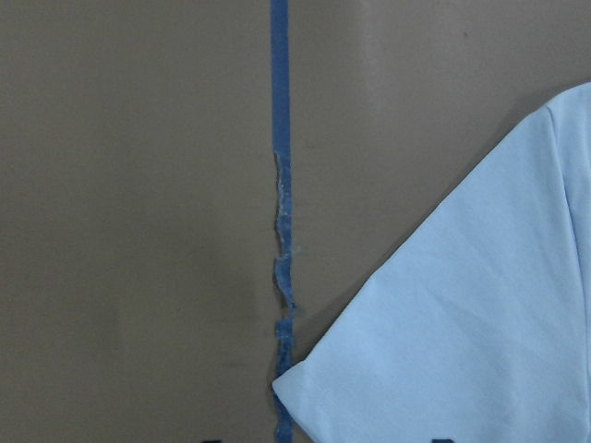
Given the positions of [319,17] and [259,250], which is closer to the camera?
[259,250]

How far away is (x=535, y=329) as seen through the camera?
0.257 meters

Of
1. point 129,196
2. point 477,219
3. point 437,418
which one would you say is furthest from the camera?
point 477,219

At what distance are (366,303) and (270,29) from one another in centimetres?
16.1

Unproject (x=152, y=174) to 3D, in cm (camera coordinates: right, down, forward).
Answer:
(-7.2, -2.5, 21.7)

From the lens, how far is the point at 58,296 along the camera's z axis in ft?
0.658

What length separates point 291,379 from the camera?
8.54 inches

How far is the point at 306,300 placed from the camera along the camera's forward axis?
228 millimetres

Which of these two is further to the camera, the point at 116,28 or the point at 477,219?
the point at 477,219

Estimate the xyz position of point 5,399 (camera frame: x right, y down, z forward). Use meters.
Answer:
(-0.130, 0.078, 0.191)

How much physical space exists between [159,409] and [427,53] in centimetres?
24.8

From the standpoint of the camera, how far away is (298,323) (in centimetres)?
22.5

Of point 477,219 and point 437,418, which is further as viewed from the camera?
point 477,219

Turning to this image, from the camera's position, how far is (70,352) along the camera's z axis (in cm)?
19.9

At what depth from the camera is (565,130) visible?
0.279 metres

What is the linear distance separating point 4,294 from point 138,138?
0.095m

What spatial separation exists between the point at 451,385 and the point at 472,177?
121 mm

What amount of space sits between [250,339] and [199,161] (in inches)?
3.74

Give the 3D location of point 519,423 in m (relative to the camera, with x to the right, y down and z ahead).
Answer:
(0.129, 0.115, 0.247)

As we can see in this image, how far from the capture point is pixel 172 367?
0.684ft

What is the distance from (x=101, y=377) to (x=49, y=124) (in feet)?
0.408

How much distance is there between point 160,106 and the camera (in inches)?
8.74

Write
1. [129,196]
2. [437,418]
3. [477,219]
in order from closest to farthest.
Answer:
1. [129,196]
2. [437,418]
3. [477,219]
